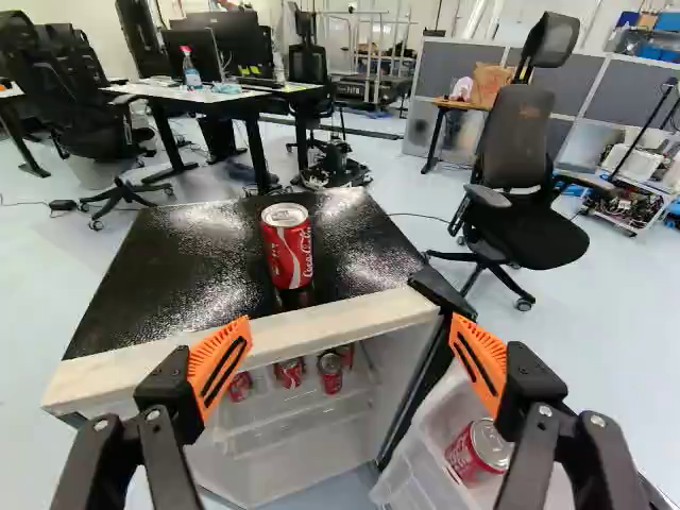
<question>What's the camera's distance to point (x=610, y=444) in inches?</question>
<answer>4</answer>
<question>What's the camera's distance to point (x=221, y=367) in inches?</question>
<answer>6</answer>
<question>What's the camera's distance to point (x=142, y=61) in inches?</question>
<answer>129</answer>
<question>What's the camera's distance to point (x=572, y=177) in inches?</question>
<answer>48</answer>
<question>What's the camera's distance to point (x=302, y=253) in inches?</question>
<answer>12</answer>
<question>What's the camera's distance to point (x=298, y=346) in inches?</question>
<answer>11</answer>
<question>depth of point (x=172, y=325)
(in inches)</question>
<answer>12</answer>
